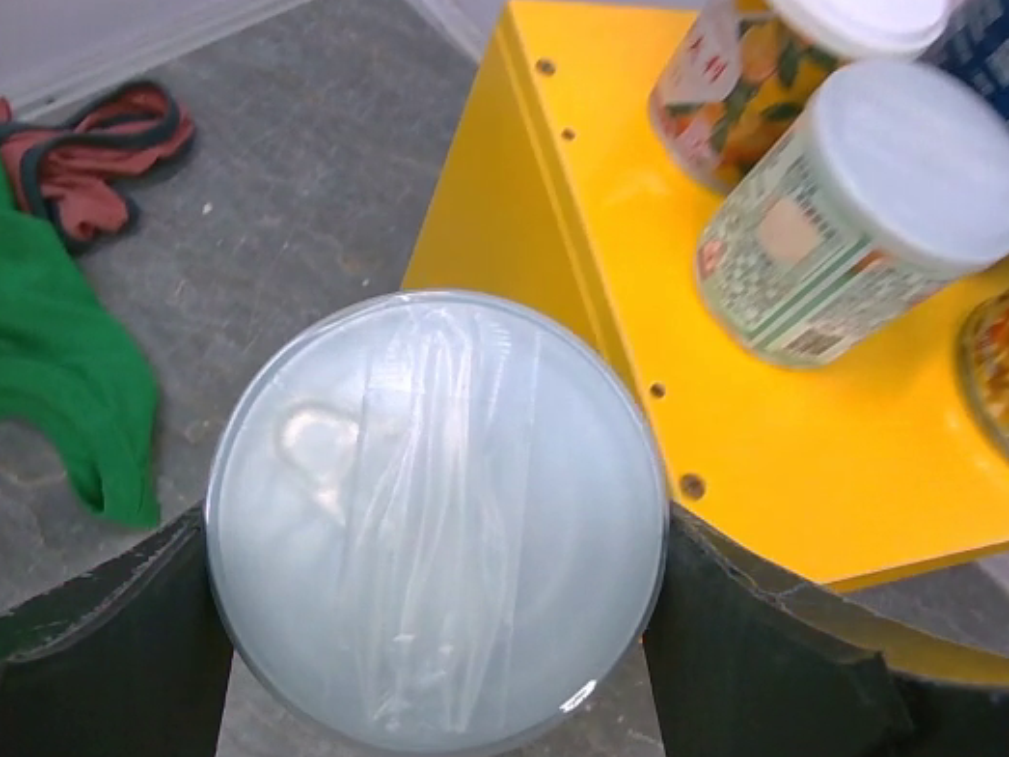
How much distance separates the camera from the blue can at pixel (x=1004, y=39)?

Roughly 238 millimetres.

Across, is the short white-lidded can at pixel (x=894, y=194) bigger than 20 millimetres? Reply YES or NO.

YES.

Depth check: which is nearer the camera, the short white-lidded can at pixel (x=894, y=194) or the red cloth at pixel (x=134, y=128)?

The short white-lidded can.

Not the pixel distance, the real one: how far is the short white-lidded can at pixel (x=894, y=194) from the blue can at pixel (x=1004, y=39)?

Roughly 98 millimetres.

